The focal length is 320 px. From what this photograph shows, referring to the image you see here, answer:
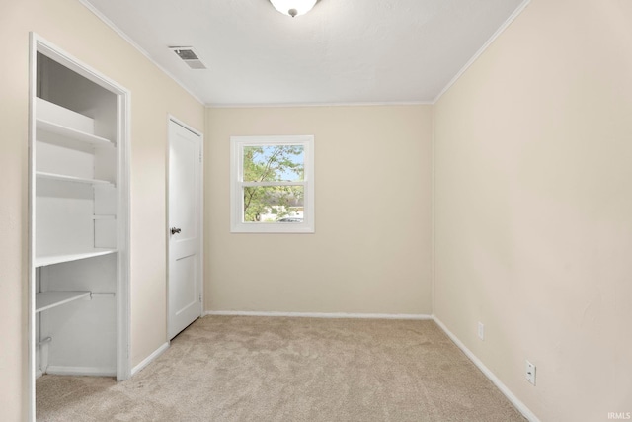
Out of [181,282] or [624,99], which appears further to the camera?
[181,282]

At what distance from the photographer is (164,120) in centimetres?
290

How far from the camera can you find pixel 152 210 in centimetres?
271

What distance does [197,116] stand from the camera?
3590 mm

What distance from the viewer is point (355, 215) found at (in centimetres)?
377

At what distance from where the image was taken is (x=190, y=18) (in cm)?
211

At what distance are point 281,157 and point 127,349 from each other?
2.48 metres

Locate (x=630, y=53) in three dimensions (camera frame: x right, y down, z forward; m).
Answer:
(1.26, -0.63, 1.28)

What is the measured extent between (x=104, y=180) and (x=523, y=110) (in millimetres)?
2946

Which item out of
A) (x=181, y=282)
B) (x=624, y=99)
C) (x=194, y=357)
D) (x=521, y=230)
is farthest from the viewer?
(x=181, y=282)

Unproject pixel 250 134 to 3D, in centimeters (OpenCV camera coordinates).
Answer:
(-79, -91, 385)

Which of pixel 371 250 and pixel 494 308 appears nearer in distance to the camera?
pixel 494 308

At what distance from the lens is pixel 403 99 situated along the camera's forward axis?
143 inches

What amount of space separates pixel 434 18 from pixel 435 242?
2313 millimetres

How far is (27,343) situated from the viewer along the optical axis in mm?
1606

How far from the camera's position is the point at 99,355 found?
2.43 metres

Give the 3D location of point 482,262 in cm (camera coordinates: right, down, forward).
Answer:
(130, 40, 250)

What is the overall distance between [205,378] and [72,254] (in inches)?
50.3

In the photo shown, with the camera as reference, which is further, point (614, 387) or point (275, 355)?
point (275, 355)

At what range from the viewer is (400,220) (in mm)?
3746

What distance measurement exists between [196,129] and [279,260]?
1.76 meters

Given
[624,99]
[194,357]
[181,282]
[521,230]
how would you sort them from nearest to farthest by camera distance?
[624,99] → [521,230] → [194,357] → [181,282]

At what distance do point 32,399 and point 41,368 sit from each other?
3.46 ft
